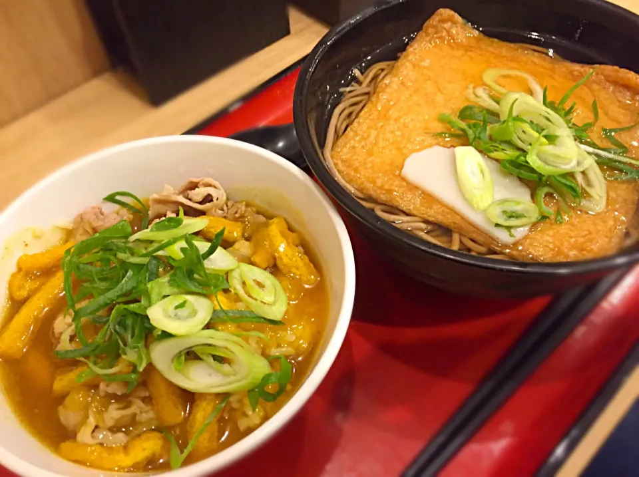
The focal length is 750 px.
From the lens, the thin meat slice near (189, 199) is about 302 mm away.
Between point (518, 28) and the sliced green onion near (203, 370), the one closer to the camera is the sliced green onion near (203, 370).
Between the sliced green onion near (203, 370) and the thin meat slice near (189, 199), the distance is 77 mm.
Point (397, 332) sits 317 mm from the camera.
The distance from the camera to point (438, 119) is 328 mm.
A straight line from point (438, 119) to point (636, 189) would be 88 mm long.
